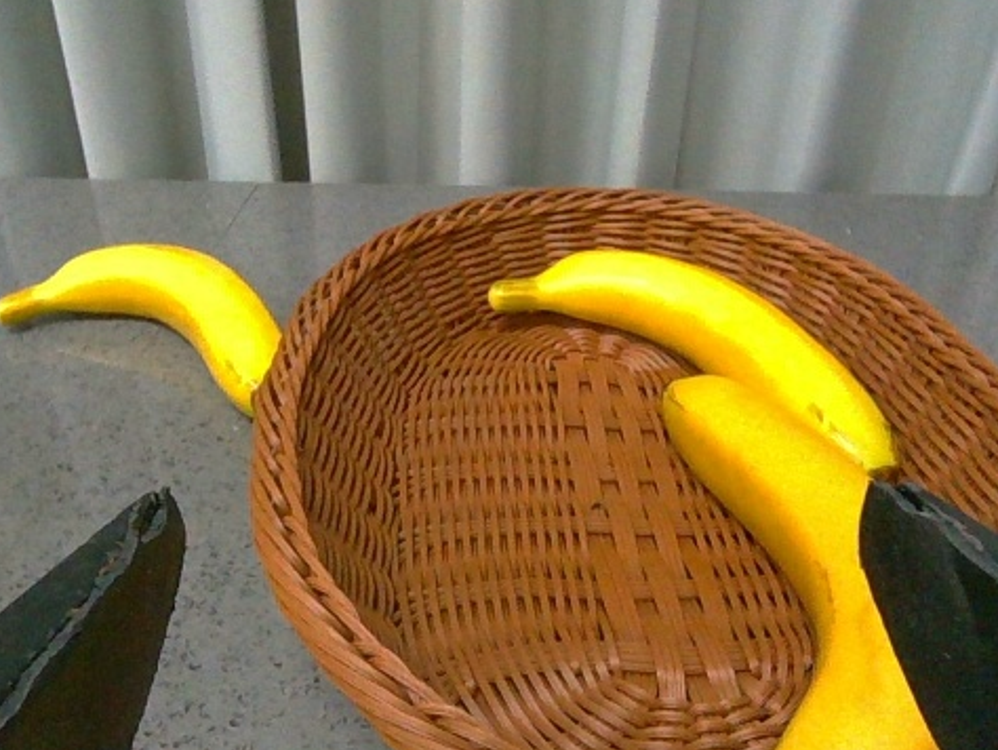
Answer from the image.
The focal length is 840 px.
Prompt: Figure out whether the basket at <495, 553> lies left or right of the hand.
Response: Right!

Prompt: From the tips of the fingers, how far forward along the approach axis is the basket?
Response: 13.7 centimetres or so.

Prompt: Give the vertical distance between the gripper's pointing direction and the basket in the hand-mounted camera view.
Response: Offset is 14.7 centimetres down.

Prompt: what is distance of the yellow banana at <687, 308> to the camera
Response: 37.7 centimetres, roughly.

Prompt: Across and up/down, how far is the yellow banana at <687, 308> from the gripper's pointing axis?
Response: The sideways and vertical offset from the gripper's axis to the yellow banana at <687, 308> is 10.8 centimetres right and 11.5 centimetres down.

